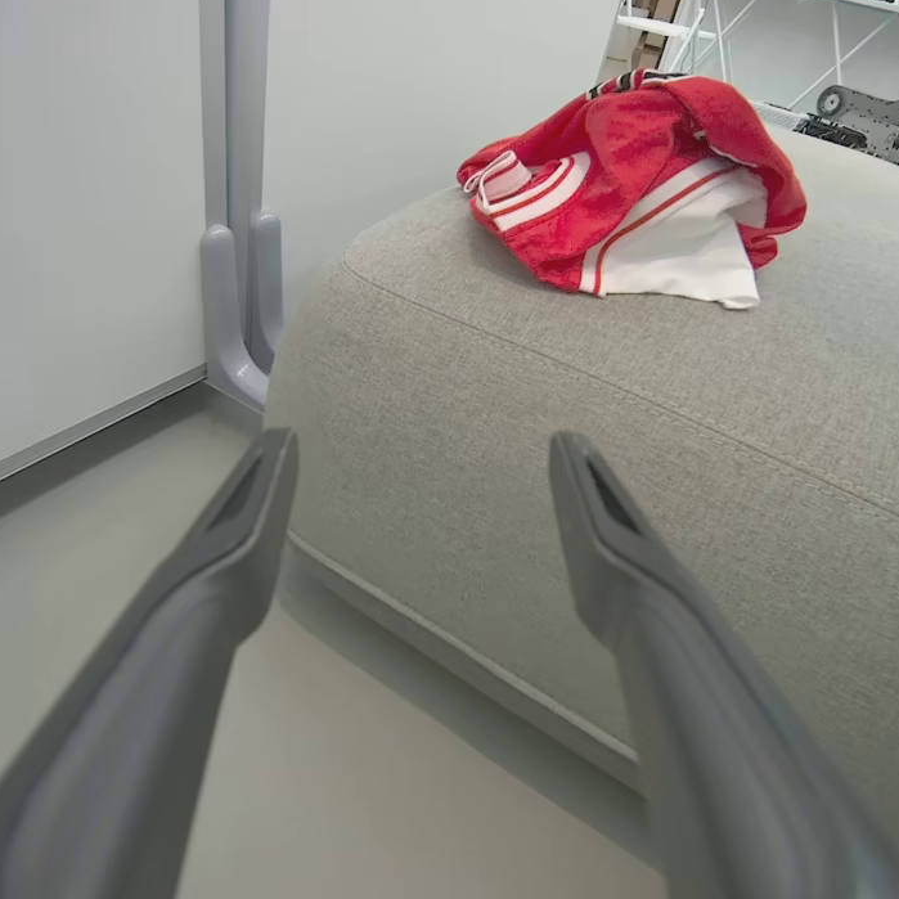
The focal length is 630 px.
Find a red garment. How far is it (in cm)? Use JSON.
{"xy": [657, 142], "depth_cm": 34.2}
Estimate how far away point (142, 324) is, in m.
0.612
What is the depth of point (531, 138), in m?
0.431
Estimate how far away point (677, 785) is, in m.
0.063
